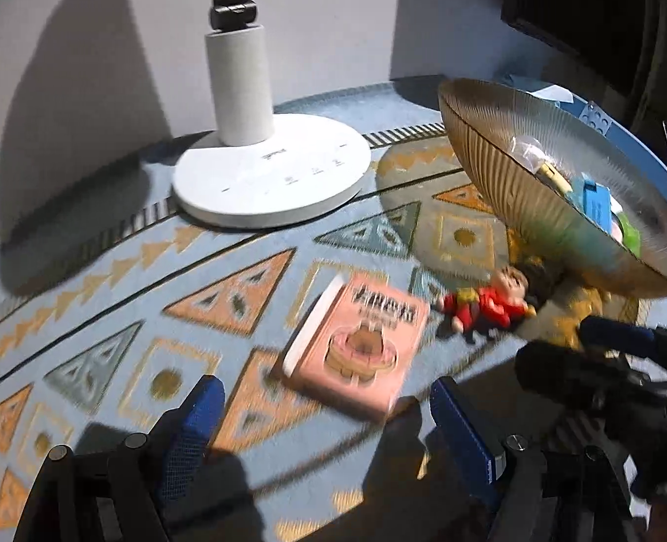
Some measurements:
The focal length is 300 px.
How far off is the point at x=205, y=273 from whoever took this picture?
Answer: 0.17 m
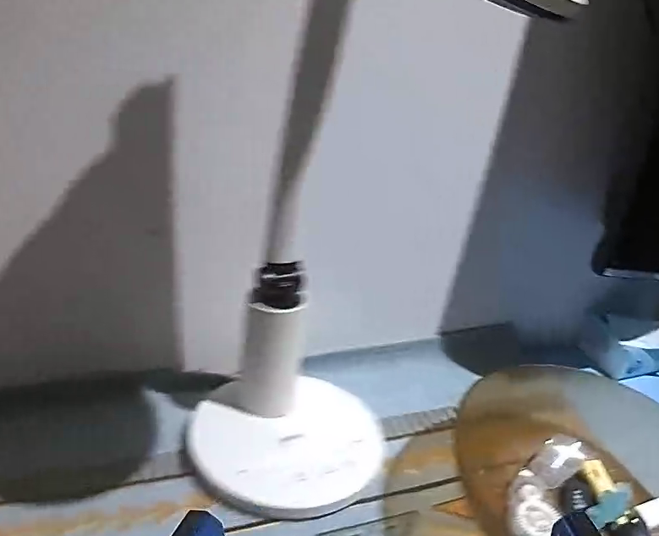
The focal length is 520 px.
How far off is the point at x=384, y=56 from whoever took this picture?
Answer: 0.40 m
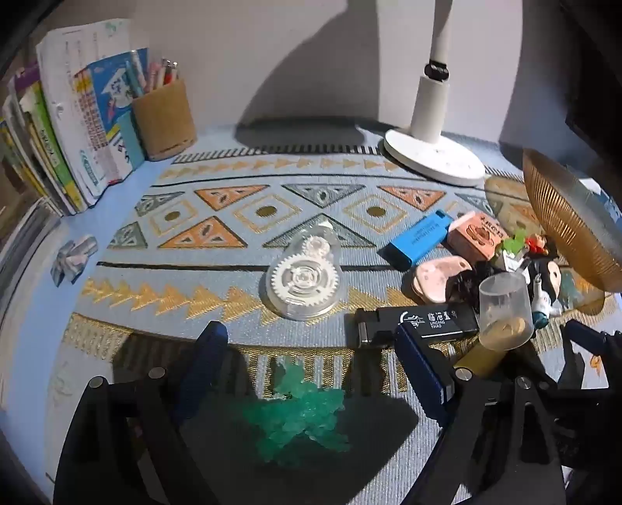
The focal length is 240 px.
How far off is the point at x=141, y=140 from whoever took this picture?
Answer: 0.29 m
